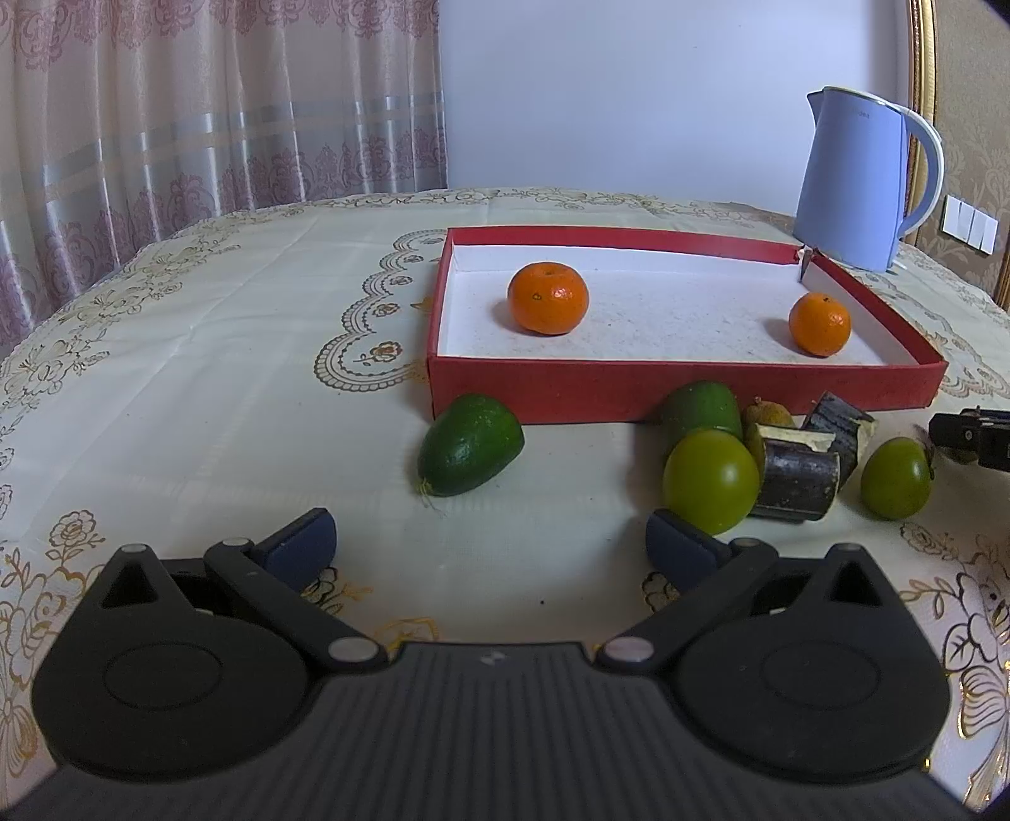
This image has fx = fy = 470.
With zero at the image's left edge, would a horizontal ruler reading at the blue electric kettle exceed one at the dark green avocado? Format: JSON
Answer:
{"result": "yes"}
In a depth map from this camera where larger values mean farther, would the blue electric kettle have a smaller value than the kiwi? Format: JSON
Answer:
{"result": "no"}
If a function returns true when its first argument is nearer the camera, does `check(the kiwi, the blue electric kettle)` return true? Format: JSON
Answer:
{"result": "yes"}
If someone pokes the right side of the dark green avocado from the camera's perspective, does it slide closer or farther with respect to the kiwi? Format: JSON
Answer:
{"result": "farther"}
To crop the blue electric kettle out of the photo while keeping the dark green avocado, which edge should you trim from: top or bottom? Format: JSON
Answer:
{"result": "top"}
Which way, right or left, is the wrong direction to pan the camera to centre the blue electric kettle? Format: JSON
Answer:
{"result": "left"}
